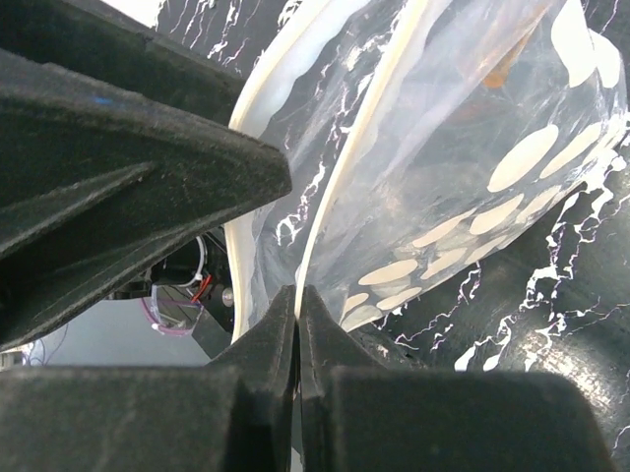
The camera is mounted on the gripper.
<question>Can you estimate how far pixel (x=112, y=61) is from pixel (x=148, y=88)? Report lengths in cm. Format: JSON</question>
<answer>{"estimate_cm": 1}</answer>
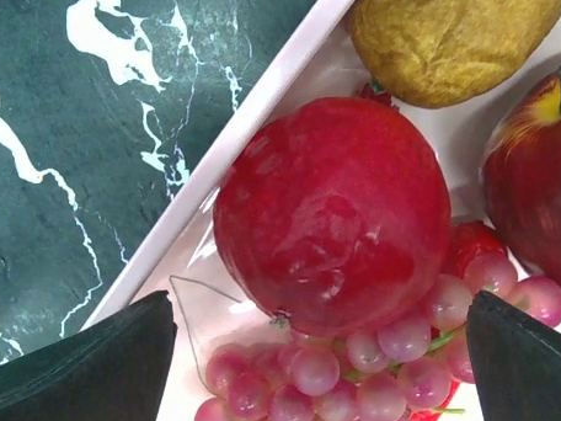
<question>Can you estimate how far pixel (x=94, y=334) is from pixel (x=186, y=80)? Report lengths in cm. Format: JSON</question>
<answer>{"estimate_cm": 11}</answer>
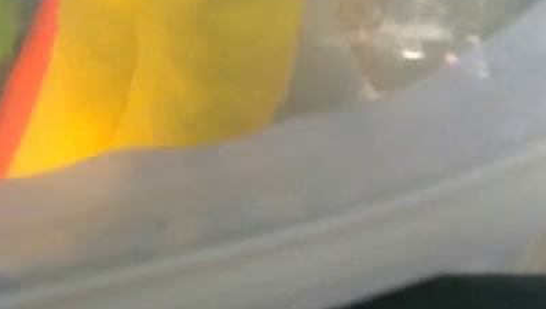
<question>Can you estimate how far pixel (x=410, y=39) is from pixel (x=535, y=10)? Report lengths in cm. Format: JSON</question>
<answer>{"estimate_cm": 5}</answer>
